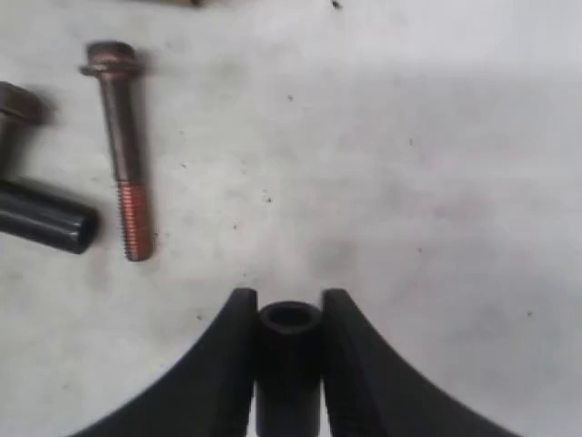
Say the depth of the black sleeve at pixel (289, 365). Measure in meters.
It's roughly 0.101 m from the lens.
In this picture, how far from the camera is the copper bolt at pixel (123, 147)? Measure in meters.
I'd say 0.153 m.
If you stretched a string from the spot at (82, 22) straight to the copper bolt at pixel (123, 147), how long would it be? Measure in meters.
That's roughly 0.046 m.
Which one is closer to the lens, the spot at (516, 279) or the spot at (453, 403), in this image?
It looks like the spot at (453, 403) is nearer.
which one is more distant the spot at (235, 172) or the spot at (200, 343)
The spot at (235, 172), by depth.
